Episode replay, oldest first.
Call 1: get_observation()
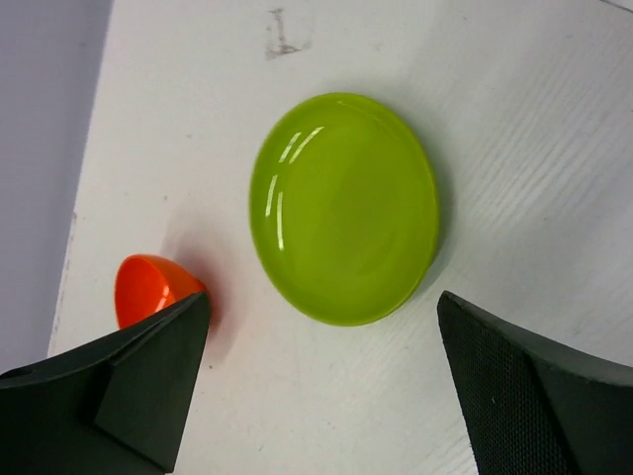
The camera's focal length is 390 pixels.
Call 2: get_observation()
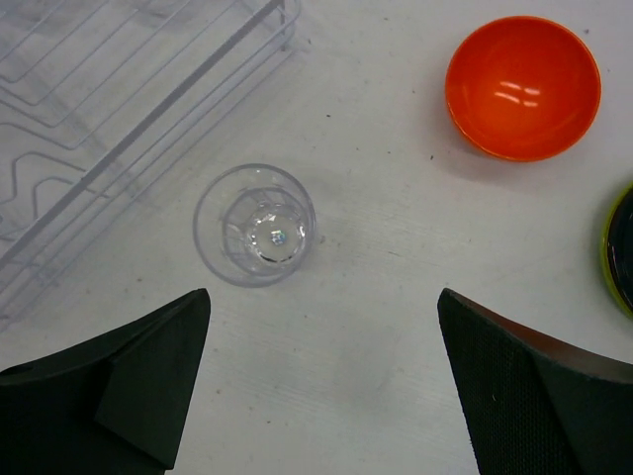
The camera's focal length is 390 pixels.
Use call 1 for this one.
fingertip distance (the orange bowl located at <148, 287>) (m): 0.280
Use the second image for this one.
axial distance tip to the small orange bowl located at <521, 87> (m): 0.216
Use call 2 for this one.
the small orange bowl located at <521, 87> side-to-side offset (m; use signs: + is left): -0.161
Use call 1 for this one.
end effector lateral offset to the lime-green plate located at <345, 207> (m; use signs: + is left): -0.014
